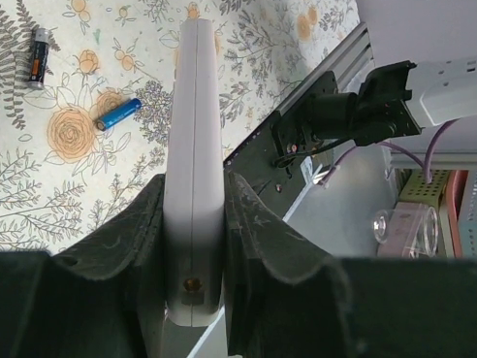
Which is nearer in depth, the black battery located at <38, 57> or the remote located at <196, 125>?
The remote
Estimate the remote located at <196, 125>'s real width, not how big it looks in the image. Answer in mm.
16mm
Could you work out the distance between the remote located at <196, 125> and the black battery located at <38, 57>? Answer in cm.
19.1cm
